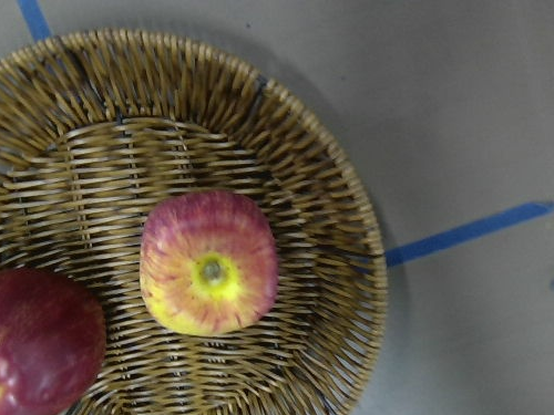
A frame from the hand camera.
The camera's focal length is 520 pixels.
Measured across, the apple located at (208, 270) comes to 65 mm.
